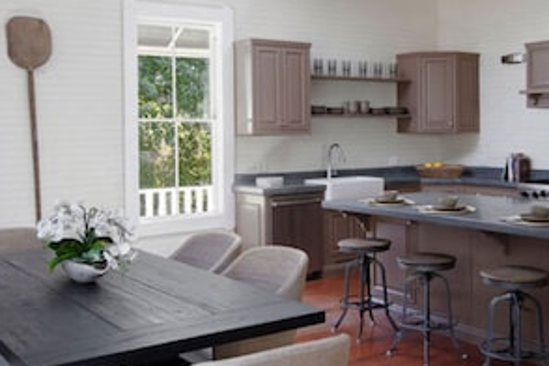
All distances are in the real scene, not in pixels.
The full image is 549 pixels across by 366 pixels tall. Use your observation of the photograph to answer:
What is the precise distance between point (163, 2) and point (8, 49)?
1461 millimetres

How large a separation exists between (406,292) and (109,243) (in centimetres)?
279

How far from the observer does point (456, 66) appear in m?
8.01

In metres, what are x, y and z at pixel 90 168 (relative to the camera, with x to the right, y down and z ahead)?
(-1.59, -0.13, 6.62)

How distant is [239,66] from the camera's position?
7274mm

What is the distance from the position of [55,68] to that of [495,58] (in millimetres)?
4636

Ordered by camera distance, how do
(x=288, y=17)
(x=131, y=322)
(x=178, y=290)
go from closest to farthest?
(x=131, y=322), (x=178, y=290), (x=288, y=17)

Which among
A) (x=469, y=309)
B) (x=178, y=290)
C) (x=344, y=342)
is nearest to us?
(x=344, y=342)

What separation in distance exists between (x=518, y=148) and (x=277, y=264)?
15.8ft

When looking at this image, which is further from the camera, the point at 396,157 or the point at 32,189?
the point at 396,157

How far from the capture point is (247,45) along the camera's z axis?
7.11m

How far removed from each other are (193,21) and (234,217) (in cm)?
197

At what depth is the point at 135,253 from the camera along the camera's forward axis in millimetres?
3953

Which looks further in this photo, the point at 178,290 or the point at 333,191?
the point at 333,191

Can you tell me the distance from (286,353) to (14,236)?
3288 millimetres

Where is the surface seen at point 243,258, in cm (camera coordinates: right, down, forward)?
(-16, 40, 401)

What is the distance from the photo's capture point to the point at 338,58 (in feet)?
26.2

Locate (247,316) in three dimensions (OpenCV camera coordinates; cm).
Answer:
(-9, 49, 276)

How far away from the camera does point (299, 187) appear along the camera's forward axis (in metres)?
7.11

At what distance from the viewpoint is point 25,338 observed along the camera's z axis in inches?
103

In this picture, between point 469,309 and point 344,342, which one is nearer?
point 344,342

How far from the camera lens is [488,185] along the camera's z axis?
293 inches

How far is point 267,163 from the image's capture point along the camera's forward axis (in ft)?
25.0
